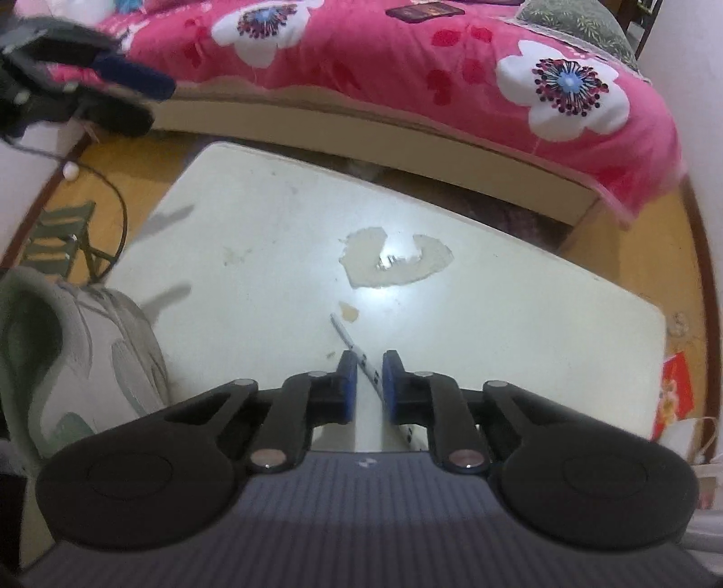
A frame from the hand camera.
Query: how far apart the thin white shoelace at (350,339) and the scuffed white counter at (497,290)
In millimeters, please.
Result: 96 mm
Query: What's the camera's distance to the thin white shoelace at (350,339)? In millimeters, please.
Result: 191 mm
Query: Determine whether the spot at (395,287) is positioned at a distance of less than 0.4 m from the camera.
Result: yes
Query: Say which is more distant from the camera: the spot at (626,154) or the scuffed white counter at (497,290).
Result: the spot at (626,154)
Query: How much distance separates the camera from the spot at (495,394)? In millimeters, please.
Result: 81 mm
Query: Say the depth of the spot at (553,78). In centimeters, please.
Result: 44.2 cm
